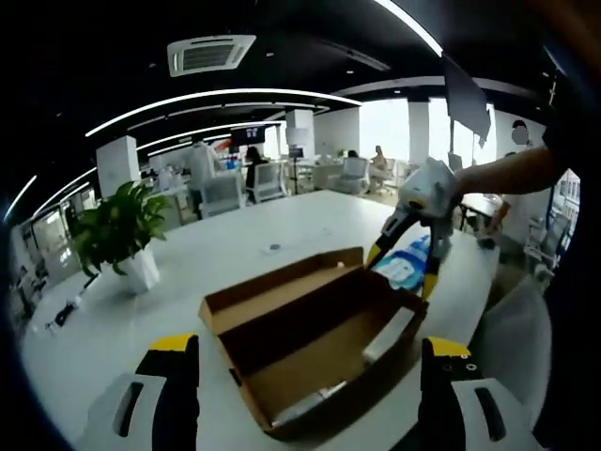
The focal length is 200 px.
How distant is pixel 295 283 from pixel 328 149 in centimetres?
627.4

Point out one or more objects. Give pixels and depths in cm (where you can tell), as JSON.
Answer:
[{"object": "white table", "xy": [188, 272], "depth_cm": 53.7}, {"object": "brown shoe box", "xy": [310, 329], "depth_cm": 34.2}, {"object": "grey mesh chair", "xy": [521, 329]}, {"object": "potted plant", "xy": [117, 235]}, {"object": "soft blue-and-white pack", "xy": [406, 265], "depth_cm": 45.9}]

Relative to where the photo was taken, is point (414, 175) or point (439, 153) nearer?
point (414, 175)

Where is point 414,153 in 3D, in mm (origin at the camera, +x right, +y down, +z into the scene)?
(2444, -2205, 3856)

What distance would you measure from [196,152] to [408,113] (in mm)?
4516

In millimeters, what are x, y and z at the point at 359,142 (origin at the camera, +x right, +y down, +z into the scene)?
(1348, -2931, 4902)

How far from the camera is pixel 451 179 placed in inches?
7.97

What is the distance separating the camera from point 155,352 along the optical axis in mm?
64

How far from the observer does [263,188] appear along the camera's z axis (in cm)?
255.9

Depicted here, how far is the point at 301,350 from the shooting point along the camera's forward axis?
0.310 metres

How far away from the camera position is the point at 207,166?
2.261 m

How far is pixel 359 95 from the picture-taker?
4101 mm

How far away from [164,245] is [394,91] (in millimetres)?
5077

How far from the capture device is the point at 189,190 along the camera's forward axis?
2412 mm

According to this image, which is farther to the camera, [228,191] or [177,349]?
[228,191]

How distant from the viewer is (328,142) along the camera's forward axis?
18.706 ft

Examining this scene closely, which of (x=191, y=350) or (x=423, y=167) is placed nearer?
(x=191, y=350)

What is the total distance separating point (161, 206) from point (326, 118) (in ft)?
20.854
